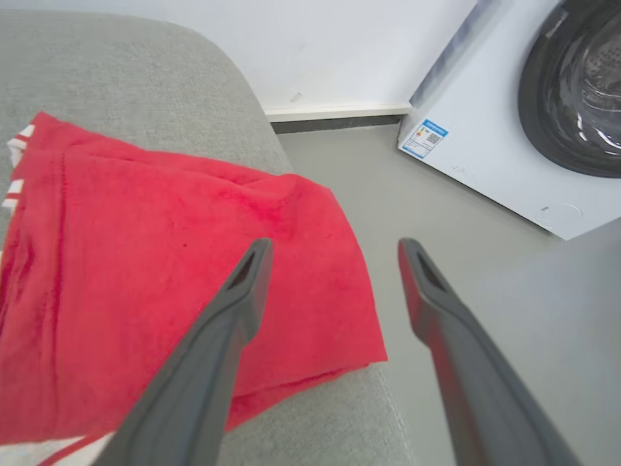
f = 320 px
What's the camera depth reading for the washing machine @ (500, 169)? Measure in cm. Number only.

79.4

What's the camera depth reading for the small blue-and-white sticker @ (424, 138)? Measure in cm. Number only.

83.3

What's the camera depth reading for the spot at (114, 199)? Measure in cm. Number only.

17.6

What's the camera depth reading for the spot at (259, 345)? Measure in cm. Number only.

17.1

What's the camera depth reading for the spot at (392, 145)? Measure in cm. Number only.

87.9

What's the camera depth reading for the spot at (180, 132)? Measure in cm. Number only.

25.0

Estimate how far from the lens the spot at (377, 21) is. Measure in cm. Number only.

59.9

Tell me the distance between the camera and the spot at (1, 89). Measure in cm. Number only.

21.2

